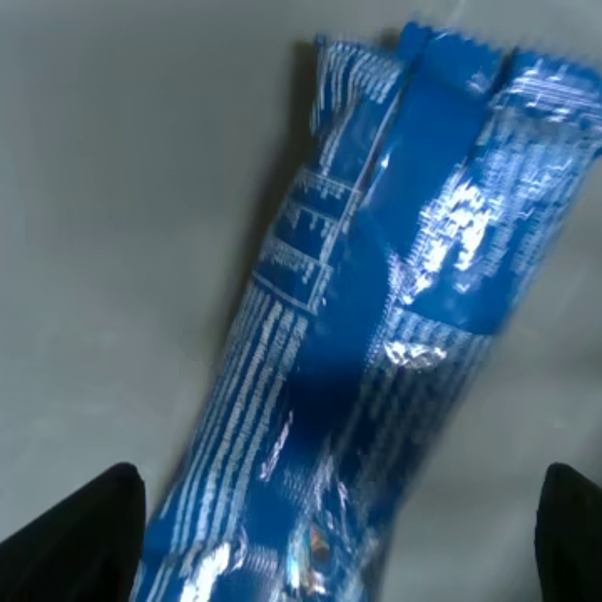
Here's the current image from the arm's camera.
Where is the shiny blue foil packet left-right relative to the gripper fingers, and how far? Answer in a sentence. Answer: With respect to the gripper tips, the lateral displacement of the shiny blue foil packet is 2.3 cm to the right.
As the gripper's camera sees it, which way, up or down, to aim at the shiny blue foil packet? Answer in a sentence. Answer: To face the shiny blue foil packet head-on, the arm should shift in its camera frame up.
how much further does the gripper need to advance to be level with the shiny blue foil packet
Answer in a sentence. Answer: For the fingertips to be even with the shiny blue foil packet, the arm must advance 2.6 cm.
